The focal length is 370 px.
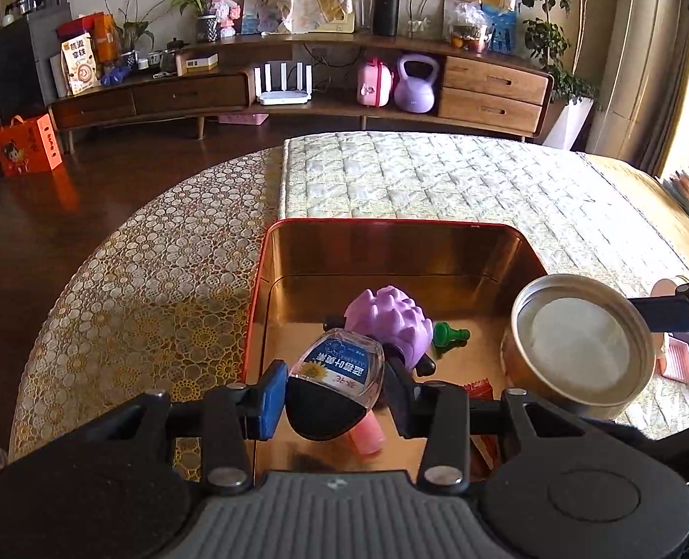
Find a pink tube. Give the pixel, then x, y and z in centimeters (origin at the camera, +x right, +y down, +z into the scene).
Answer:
[367, 436], at (1.2, 8.3, 18.2)

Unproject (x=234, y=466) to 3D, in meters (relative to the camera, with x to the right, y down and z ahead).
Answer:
(-0.020, 0.035, 0.061)

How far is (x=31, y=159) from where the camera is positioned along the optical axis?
4.555 ft

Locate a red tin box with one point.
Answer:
(261, 296)

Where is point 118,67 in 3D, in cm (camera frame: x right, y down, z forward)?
(-117.5, -111.2, 143.0)

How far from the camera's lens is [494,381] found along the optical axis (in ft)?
0.748

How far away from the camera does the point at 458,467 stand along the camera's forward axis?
61 millimetres

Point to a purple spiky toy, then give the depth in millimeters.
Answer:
(389, 318), 196 millimeters

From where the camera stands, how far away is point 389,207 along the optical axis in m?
0.370

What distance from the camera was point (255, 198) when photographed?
0.382 metres

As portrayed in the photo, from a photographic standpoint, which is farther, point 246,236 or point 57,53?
point 57,53

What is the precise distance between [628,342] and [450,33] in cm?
177.2

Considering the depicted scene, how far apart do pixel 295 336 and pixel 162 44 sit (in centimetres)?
199.0

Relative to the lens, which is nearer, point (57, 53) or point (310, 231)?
point (310, 231)

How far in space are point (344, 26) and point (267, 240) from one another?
1655mm

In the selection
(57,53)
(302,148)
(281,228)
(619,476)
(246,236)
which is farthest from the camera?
(57,53)

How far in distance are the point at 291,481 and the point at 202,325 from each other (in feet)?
0.732

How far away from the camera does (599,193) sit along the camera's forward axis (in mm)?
448

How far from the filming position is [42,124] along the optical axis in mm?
1292

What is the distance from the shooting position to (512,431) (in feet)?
0.238

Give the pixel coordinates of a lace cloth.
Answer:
[142,271]

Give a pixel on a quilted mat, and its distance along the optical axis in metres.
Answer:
(438, 182), 0.413 metres

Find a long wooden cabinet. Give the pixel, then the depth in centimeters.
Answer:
[290,84], 156.4 centimeters
